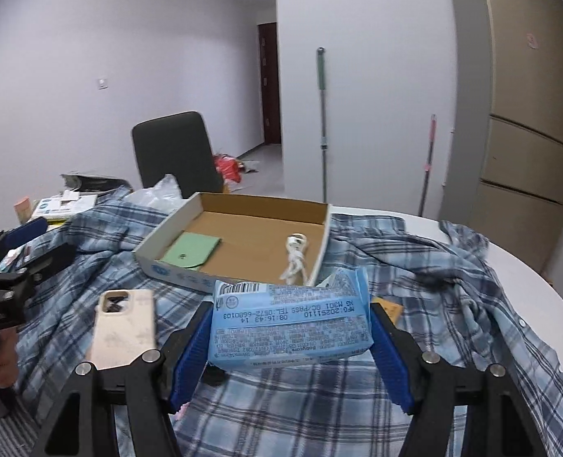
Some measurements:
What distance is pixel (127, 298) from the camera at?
26 cm

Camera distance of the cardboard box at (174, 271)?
29 cm

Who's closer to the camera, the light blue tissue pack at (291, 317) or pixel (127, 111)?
the light blue tissue pack at (291, 317)

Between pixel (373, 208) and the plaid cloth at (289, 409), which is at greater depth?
pixel (373, 208)

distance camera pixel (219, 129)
291 cm

